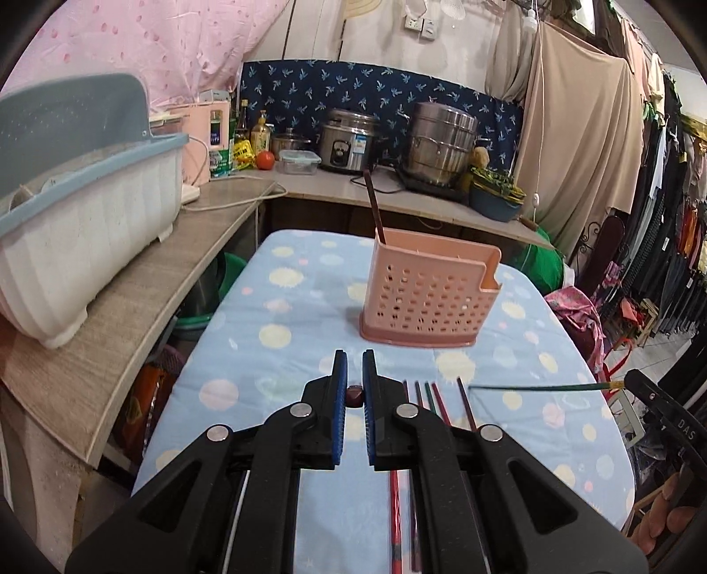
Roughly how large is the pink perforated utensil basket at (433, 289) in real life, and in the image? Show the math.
True size: about 16.0 cm
Opposite edges: (422, 346), (441, 236)
Size in the image = sqrt((441 - 422)^2 + (346 - 236)^2) = 112 px
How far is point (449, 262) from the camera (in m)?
0.304
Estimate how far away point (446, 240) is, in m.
0.360
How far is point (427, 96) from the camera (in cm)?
104.2
